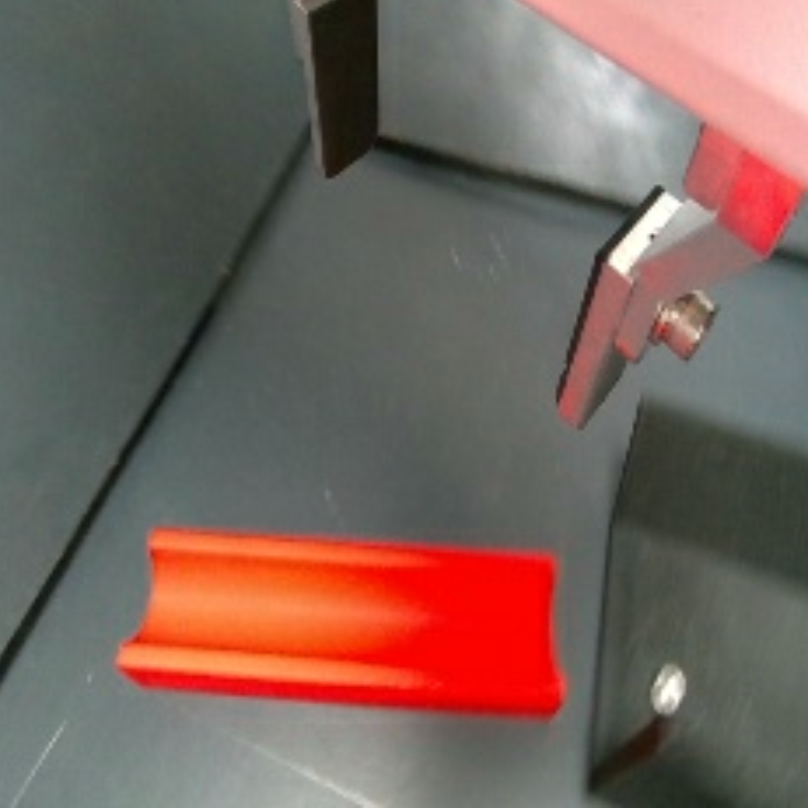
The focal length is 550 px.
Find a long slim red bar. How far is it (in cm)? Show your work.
Location: (225, 613)
Opposite edges: (148, 608), (549, 635)
Apparent span = √((549 − 148)² + (635 − 608)²) = 402 px
Real span ≈ 14.6 cm
Depth = focal length × real span ÷ apparent span = 550 × 14.6 ÷ 402 = 20.0 cm
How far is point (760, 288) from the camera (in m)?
0.292
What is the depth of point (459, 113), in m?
0.323
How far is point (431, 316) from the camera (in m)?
0.282
